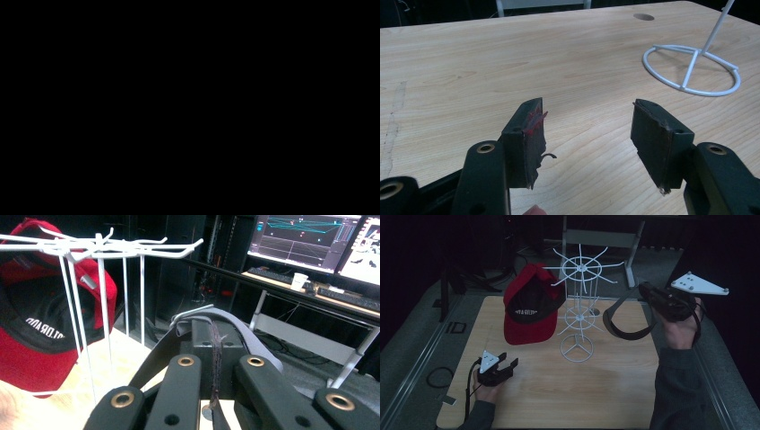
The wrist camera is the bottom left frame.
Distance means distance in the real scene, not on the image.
distance between the point at x=248, y=323 and the point at x=329, y=288	0.98 m
point-to-point distance the point at x=58, y=301–the point at x=201, y=280	1.73 m
the point at x=213, y=279 / the point at x=80, y=270 distance	1.88 m
the point at x=245, y=240 distance to camera	1.82 m
distance from camera to the point at x=201, y=280	2.00 m
